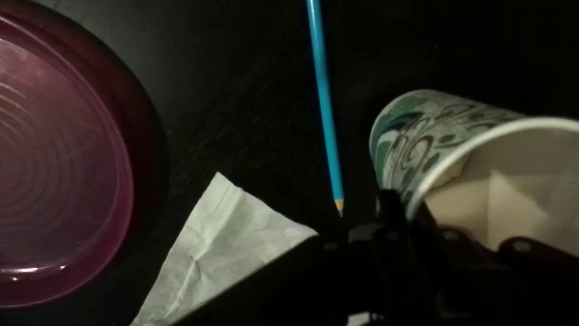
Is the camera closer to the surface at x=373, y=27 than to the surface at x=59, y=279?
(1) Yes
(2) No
(1) Yes
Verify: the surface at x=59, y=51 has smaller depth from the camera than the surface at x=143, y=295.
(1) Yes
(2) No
(1) Yes
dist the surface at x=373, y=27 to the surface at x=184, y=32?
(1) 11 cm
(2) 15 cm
(1) 11 cm
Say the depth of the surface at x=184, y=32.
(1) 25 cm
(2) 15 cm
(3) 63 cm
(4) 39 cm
(1) 25 cm
